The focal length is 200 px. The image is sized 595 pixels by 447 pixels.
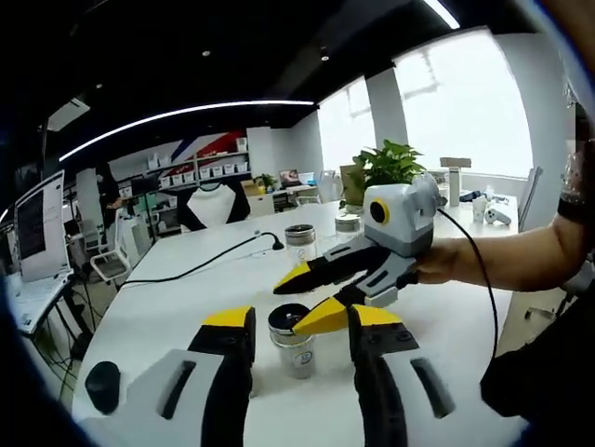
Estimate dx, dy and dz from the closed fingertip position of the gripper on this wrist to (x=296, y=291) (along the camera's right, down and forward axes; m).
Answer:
(-0.006, 0.026, 0.084)

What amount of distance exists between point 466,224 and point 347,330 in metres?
0.67

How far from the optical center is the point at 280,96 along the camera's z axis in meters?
3.72

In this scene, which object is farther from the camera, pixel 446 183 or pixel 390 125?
pixel 390 125

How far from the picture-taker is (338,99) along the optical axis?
3.38 metres

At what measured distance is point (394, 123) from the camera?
2375 mm

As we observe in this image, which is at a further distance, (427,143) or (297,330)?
(427,143)

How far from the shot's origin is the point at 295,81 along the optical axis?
3.11m

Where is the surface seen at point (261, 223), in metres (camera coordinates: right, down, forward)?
(-0.216, 0.009, 0.995)

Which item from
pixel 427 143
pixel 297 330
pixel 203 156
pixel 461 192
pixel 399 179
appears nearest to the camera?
pixel 297 330

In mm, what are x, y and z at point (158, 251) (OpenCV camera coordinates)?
(-654, 133, 697)

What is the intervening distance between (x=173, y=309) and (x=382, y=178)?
3.227 ft

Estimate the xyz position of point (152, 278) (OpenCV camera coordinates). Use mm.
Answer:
(-459, 171, 443)

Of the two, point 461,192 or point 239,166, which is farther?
point 239,166

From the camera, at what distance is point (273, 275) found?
448mm

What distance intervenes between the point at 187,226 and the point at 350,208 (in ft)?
3.21

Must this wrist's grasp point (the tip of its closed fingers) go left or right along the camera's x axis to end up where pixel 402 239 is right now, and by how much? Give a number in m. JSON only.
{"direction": "right", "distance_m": 0.097}

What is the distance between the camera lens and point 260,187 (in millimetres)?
3100

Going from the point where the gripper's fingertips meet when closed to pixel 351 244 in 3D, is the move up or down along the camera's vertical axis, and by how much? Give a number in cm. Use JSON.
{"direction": "up", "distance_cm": 2.4}

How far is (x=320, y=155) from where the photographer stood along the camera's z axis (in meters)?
4.46

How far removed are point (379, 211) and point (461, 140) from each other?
244.4 cm

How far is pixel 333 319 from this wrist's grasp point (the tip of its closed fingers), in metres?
0.05

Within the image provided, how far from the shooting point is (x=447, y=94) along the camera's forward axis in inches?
58.95

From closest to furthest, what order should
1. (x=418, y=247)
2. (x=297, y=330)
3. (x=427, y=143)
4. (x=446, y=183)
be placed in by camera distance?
(x=297, y=330), (x=418, y=247), (x=446, y=183), (x=427, y=143)

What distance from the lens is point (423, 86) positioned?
5.743ft

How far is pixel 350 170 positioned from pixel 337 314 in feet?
3.66

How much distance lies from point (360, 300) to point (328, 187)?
174.0 centimetres
